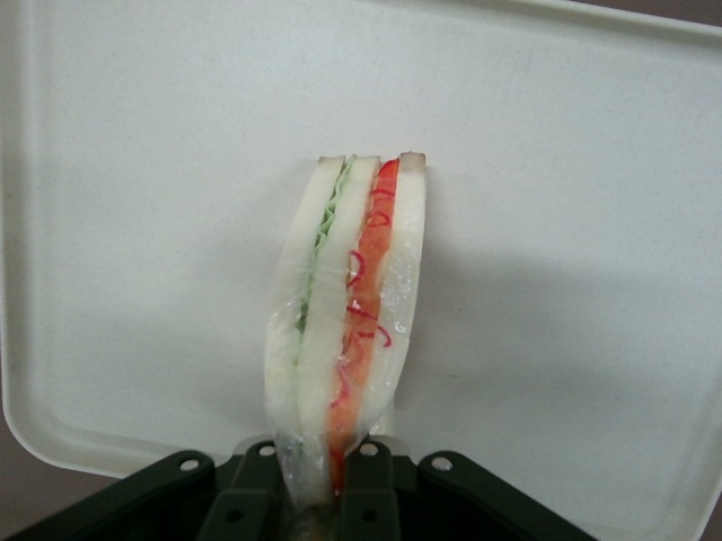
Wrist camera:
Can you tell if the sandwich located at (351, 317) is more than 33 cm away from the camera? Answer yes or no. no
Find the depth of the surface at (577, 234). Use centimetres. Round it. 21
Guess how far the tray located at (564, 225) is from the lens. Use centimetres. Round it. 20
